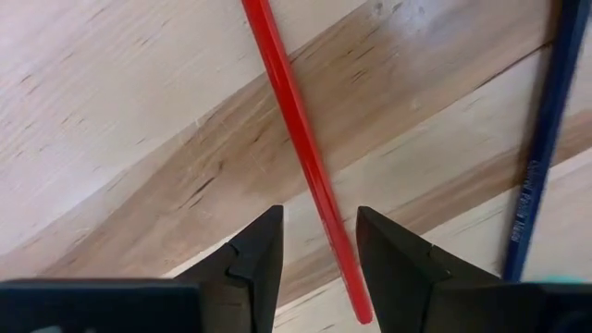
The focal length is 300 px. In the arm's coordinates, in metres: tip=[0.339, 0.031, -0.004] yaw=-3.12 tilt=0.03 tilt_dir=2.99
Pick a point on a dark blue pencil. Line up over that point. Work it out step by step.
Dark blue pencil: at (537, 156)
Where the gripper would land: (323, 212)
Error right in the picture ≈ 0.078 m
Error up in the picture ≈ 0.022 m
Picture right, in the arm's axes = (cos(yaw), sin(yaw)) = (cos(-3.12), sin(-3.12)) = (-1.000, -0.022)
Picture up, in the arm's axes = (-sin(yaw), cos(yaw)) = (0.022, -1.000)
Move = error right × picture right + error up × picture up = 0.078 × (-1.000, -0.022) + 0.022 × (0.022, -1.000) = (-0.078, -0.024) m
New position = tip + move = (0.339, 0.031) + (-0.078, -0.024) = (0.261, 0.007) m
Length of the move = √((-0.078)² + (-0.024)²) = 0.082 m
Lined up before moving (within 0.02 m)? 0.082 ≥ 0.02, so no
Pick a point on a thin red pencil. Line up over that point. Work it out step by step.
Thin red pencil: at (339, 244)
Where the gripper would land: (323, 212)
Error right in the picture ≈ 0.008 m
Error up in the picture ≈ -0.015 m
Picture right, in the arm's axes = (cos(yaw), sin(yaw)) = (cos(-3.12), sin(-3.12)) = (-1.000, -0.022)
Picture up, in the arm's axes = (-sin(yaw), cos(yaw)) = (0.022, -1.000)
Move = error right × picture right + error up × picture up = 0.008 × (-1.000, -0.022) + (-0.015) × (0.022, -1.000) = (-0.008, 0.015) m
New position = tip + move = (0.339, 0.031) + (-0.008, 0.015) = (0.331, 0.046) m
Length of the move = √((-0.008)² + 0.015²) = 0.017 m
Lined up before moving (within 0.02 m)? 0.017 < 0.02, so yes
